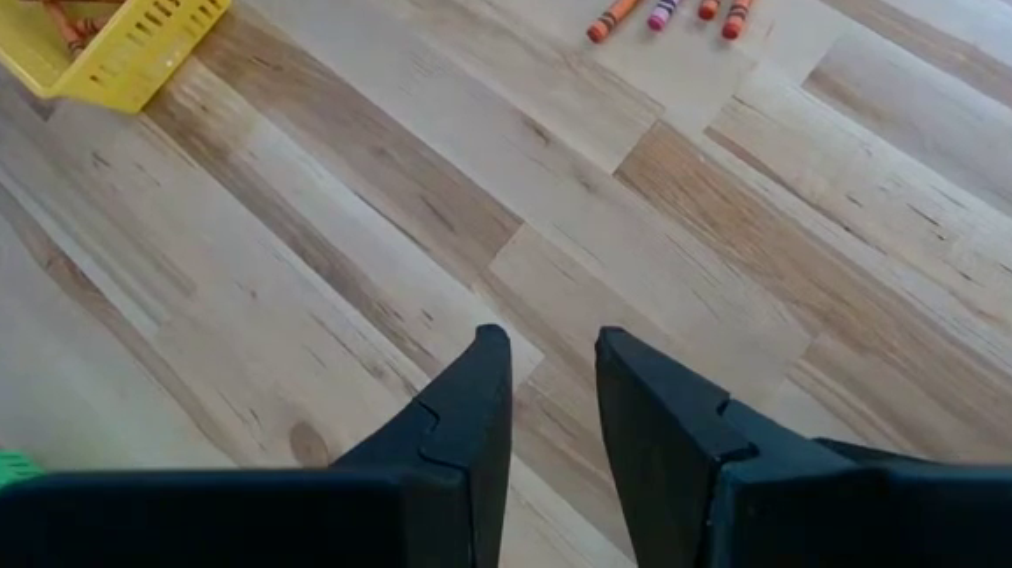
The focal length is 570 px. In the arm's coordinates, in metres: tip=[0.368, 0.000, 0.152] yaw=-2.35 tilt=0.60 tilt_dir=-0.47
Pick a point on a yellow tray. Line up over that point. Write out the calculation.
Yellow tray: at (174, 7)
Where the gripper would land: (602, 363)
Error right in the image ~ -0.216 m
Error up in the image ~ 0.184 m
Image right, in the arm's axes = (cos(yaw), sin(yaw)) = (cos(-2.35), sin(-2.35)) = (-0.703, -0.711)
Image up, in the arm's axes = (-sin(yaw), cos(yaw)) = (0.711, -0.703)
Move = error right * image right + error up * image up = -0.216 * (-0.703, -0.711) + 0.184 * (0.711, -0.703) = (0.283, 0.024) m
Goal = tip + move = (0.368, 0.000) + (0.283, 0.024) = (0.651, 0.024) m
Length of the move = sqrt(0.283**2 + 0.024**2) = 0.284 m
Lined up before the move (within 0.02 m)? 0.284 >= 0.02, so no
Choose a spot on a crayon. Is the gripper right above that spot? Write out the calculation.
Crayon: at (665, 7)
Where the gripper would land: (602, 363)
Error right in the image ~ 0.037 m
Error up in the image ~ 0.176 m
Image right, in the arm's axes = (cos(yaw), sin(yaw)) = (cos(-2.35), sin(-2.35)) = (-0.703, -0.711)
Image up, in the arm's axes = (-sin(yaw), cos(yaw)) = (0.711, -0.703)
Move = error right * image right + error up * image up = 0.037 * (-0.703, -0.711) + 0.176 * (0.711, -0.703) = (0.099, -0.150) m
Goal = tip + move = (0.368, 0.000) + (0.099, -0.150) = (0.467, -0.150) m
Length of the move = sqrt(0.099**2 + (-0.150)**2) = 0.180 m
Lined up (within 0.02 m)? 0.180 >= 0.02, so no
